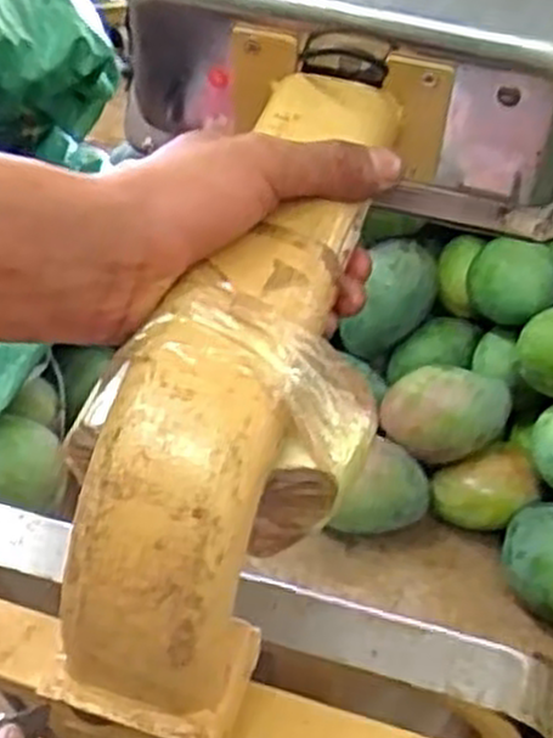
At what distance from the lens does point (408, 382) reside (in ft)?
3.23

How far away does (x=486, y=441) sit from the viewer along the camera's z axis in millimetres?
988

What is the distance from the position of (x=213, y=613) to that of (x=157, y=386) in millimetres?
77

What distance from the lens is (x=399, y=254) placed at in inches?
42.28

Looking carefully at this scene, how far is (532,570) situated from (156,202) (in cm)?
62.5

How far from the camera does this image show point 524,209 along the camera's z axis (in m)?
0.46

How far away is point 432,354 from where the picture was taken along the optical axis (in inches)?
41.84

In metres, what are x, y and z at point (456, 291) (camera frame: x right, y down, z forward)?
(0.215, -0.093, 1.126)

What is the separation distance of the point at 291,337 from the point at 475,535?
690mm

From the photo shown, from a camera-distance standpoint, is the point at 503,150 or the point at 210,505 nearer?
the point at 210,505

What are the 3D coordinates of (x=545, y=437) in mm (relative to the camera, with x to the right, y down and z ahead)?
(262, 67, 923)

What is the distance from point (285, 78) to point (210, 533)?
227mm

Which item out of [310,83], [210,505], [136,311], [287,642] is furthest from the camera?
[310,83]

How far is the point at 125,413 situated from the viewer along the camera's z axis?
31.0cm

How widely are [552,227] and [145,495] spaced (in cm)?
27.0

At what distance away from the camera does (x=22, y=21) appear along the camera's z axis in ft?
3.26

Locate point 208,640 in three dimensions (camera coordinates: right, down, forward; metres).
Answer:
(-0.022, 0.089, 0.306)

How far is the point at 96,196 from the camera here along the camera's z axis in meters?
0.32

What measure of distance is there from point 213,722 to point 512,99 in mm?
279

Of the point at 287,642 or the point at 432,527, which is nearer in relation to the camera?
the point at 287,642

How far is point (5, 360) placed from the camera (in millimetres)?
856

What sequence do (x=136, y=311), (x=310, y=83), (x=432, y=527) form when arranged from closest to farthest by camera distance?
(x=136, y=311) < (x=310, y=83) < (x=432, y=527)

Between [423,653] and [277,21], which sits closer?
[423,653]
